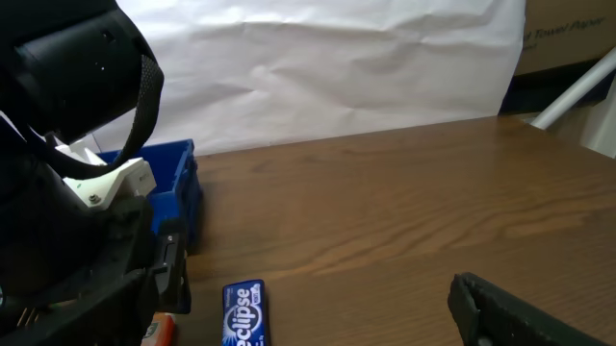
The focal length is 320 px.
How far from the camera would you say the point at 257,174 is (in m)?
0.527

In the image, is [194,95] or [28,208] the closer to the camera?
[28,208]

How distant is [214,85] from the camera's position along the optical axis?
1.770 ft

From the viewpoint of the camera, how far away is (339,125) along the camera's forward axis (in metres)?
0.628

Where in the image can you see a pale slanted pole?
(577,96)

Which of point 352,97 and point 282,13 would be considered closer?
point 282,13

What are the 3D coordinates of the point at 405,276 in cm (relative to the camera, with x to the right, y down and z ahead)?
(10.0, 10.1, 31.6)

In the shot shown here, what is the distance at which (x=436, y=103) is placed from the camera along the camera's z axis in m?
0.641

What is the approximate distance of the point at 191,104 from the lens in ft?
1.809

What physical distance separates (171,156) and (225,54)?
190 millimetres

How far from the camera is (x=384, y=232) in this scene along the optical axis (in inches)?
14.84

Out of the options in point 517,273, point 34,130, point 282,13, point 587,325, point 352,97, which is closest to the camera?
point 34,130

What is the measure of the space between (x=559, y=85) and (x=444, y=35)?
42.7cm

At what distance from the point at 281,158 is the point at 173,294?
0.406 meters

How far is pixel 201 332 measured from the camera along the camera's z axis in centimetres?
27.9

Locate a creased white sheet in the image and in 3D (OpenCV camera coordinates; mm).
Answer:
(328,77), at (41, -179, 570)

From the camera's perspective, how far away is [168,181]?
0.485 meters

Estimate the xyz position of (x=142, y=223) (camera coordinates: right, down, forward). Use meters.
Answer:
(-0.098, 0.029, 0.189)
